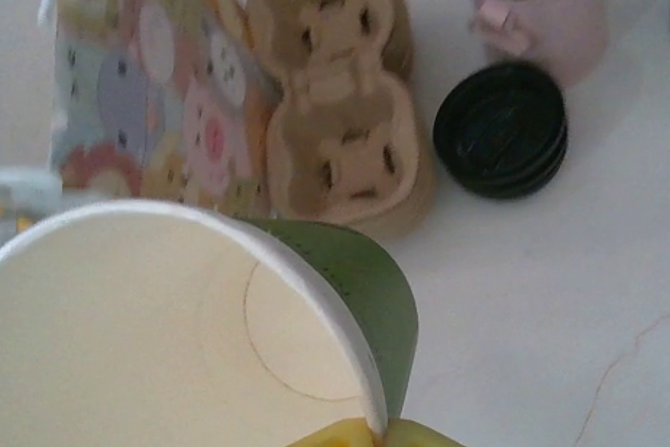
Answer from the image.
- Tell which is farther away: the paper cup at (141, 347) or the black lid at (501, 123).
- The black lid.
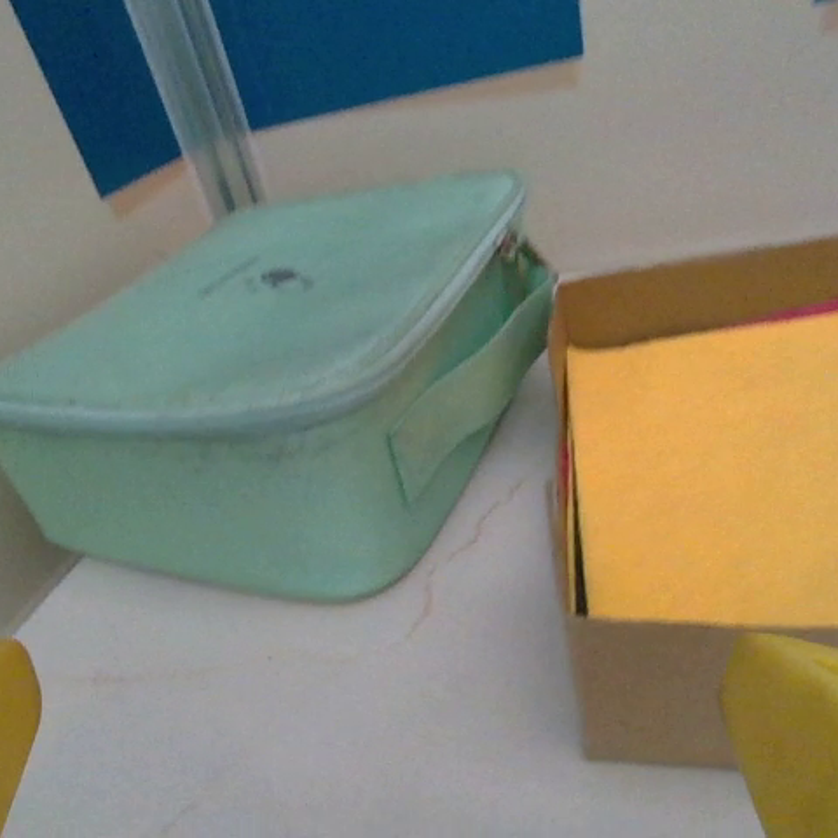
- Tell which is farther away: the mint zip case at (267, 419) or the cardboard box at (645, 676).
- The mint zip case.
